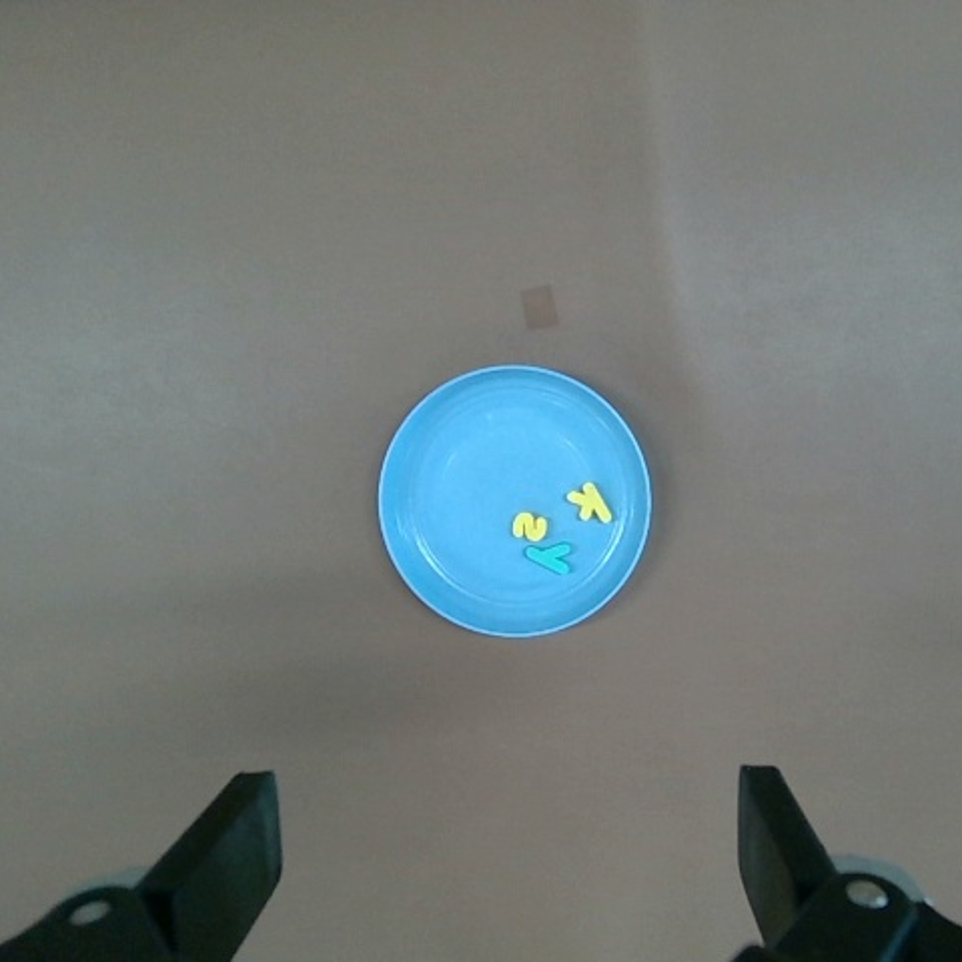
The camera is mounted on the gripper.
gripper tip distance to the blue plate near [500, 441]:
424 millimeters
